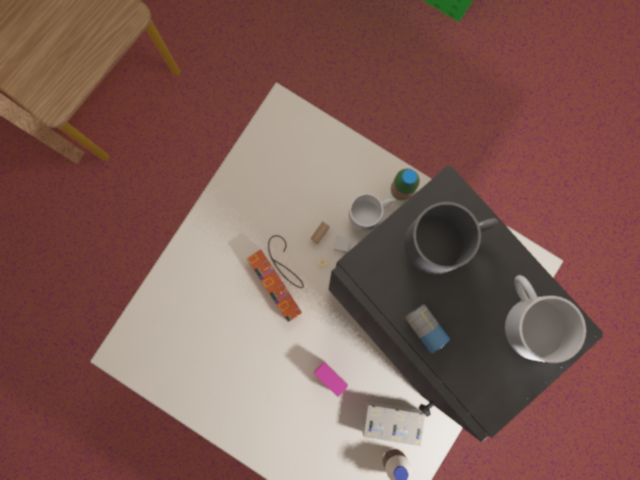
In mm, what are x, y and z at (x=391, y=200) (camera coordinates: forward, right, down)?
(1596, 159, -88)

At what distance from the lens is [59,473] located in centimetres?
231.8

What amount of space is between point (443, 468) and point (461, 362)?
1.432 metres

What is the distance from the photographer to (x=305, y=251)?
1652 mm

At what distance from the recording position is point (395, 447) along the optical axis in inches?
63.07

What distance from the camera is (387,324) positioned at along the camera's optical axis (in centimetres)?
102.1

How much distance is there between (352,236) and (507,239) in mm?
652

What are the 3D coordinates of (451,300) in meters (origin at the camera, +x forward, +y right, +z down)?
(1.025, 0.188, 0.087)

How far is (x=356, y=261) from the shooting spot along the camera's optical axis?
103.1 cm

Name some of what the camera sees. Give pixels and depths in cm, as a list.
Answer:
- box [274,285]: 160.0 cm
- battery [427,328]: 98.8 cm

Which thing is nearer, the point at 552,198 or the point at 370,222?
the point at 370,222

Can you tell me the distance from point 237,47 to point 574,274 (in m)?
1.379

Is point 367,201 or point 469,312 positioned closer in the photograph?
point 469,312

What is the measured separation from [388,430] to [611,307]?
1.189 meters

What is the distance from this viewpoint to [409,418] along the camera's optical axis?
1.533 metres

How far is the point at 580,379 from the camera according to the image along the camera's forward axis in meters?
2.346

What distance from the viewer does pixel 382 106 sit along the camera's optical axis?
8.044ft

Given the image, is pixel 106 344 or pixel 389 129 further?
pixel 389 129
